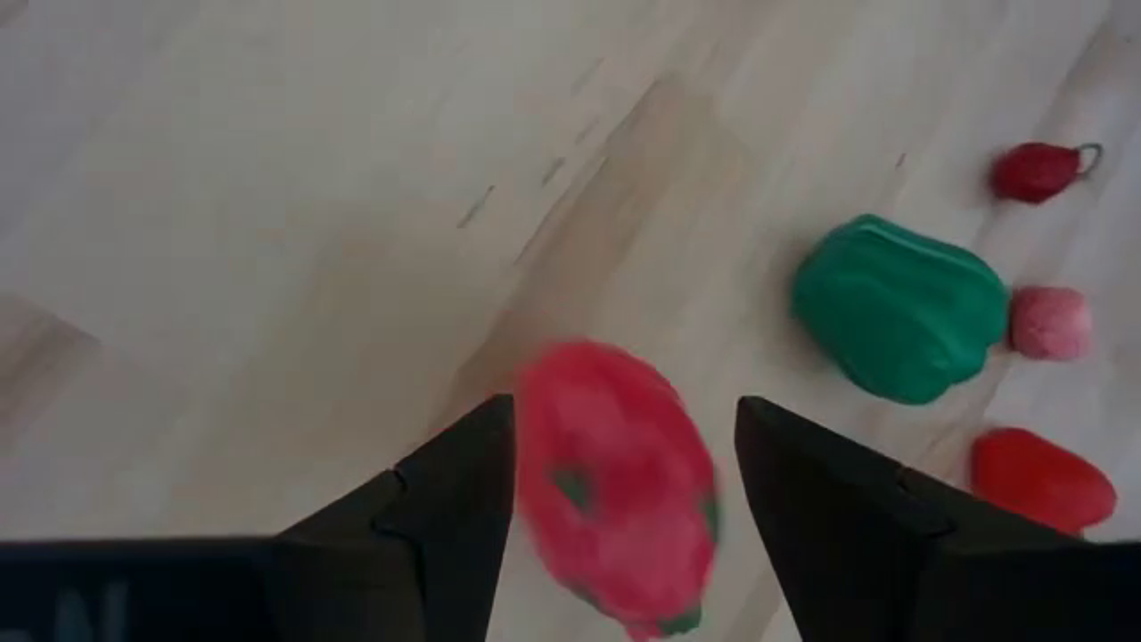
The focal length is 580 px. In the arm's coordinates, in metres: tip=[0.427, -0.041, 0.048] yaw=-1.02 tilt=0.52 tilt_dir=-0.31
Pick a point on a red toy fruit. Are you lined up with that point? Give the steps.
Red toy fruit: at (614, 485)
Spot straight below the gripper: (600, 417)
Offset right in the picture ~ 0.001 m
Offset up in the picture ~ -0.014 m
Picture right, in the arm's axes = (cos(yaw), sin(yaw)) = (cos(-1.02), sin(-1.02)) = (0.523, -0.852)
Picture up, in the arm's axes = (-sin(yaw), cos(yaw)) = (0.852, 0.523)
Move = offset right * picture right + offset up * picture up = 0.001 * (0.523, -0.852) + (-0.014) * (0.852, 0.523) = (-0.011, -0.008) m
New position = tip + move = (0.427, -0.041) + (-0.011, -0.008) = (0.416, -0.049) m
Distance to move = sqrt((-0.011)**2 + (-0.008)**2) = 0.014 m
Lined up (within 0.02 m)? 0.014 < 0.02, so yes
